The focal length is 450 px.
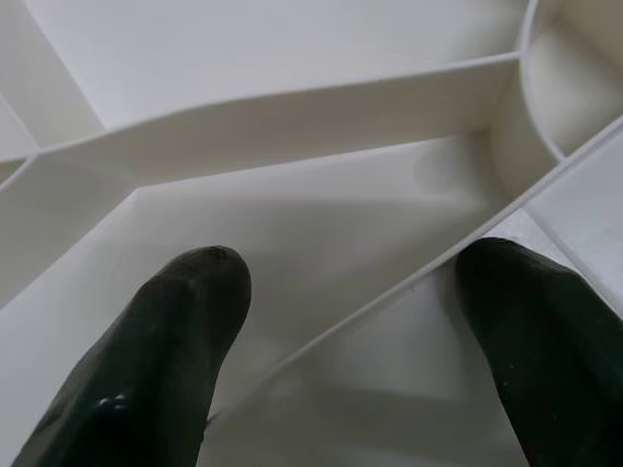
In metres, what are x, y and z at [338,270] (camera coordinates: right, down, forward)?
(0.007, 0.009, 0.113)

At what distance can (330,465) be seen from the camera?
0.10 meters

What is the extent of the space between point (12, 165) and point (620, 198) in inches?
5.88

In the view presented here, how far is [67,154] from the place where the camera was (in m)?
0.11

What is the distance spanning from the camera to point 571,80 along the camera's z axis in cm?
11.2

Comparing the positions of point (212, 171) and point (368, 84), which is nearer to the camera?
point (368, 84)

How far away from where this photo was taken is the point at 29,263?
129 millimetres

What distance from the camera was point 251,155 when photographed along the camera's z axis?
4.68 inches

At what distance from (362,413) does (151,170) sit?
0.08 meters

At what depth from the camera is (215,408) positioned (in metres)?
0.10

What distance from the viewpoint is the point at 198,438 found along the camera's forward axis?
0.07 metres

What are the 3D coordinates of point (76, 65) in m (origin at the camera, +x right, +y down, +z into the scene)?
(-0.079, -0.056, 0.147)

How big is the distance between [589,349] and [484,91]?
0.06 metres

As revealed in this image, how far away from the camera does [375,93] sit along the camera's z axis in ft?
0.30

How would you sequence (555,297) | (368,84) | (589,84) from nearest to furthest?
(555,297) → (368,84) → (589,84)

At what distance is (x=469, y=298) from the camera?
9.2cm

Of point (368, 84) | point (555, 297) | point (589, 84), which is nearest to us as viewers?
point (555, 297)

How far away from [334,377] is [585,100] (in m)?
0.09

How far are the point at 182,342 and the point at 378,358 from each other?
0.05 m

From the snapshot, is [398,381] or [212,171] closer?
[398,381]

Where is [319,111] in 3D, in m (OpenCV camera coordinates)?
(0.002, -0.027, 0.099)

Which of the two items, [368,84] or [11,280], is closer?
[368,84]

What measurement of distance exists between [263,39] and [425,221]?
75mm
